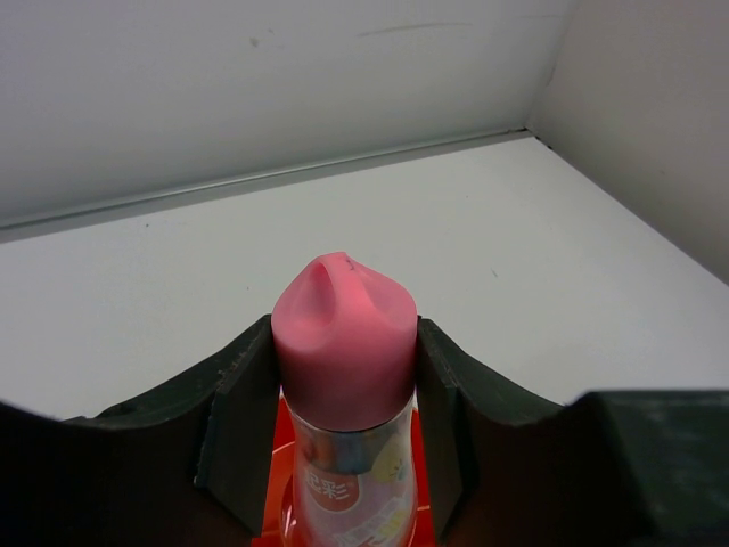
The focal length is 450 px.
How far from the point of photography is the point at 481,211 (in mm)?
564

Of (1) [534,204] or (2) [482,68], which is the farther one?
(2) [482,68]

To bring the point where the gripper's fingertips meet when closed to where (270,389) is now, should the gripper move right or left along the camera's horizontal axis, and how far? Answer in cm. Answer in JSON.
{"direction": "left", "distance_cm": 2.1}

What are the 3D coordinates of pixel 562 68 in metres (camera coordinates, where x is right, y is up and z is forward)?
(0.317, 0.336, 0.726)

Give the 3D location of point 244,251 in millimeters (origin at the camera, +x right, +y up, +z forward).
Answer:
(-127, 23, 455)

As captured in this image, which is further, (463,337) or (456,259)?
(456,259)

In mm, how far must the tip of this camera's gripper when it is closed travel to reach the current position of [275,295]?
285

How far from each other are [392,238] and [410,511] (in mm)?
358

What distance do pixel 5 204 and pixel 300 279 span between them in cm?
47.9

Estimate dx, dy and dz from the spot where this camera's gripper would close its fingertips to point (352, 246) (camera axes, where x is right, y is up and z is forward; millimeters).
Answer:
(-11, 48, 335)

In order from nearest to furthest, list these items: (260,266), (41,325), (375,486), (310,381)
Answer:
1. (310,381)
2. (375,486)
3. (41,325)
4. (260,266)

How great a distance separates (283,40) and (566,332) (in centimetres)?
43.3

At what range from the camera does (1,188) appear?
1.447 feet

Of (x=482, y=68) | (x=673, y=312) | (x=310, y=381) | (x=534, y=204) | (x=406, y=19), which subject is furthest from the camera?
(x=482, y=68)

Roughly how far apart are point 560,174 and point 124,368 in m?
0.608

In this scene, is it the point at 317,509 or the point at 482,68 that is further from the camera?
the point at 482,68

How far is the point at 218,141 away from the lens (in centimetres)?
52.9

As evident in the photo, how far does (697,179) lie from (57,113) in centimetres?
76.6

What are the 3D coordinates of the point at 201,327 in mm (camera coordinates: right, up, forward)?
(-145, -47, 386)

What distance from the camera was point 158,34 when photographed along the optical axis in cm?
42.3

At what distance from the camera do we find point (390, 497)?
0.153 m

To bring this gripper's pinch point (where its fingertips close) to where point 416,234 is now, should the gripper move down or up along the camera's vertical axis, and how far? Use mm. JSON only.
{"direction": "up", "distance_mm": 64}

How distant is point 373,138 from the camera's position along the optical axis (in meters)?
0.651

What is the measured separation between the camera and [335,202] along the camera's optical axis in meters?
0.531

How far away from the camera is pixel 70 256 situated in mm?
415

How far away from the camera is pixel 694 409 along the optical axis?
0.110 feet

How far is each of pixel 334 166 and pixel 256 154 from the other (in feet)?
0.337
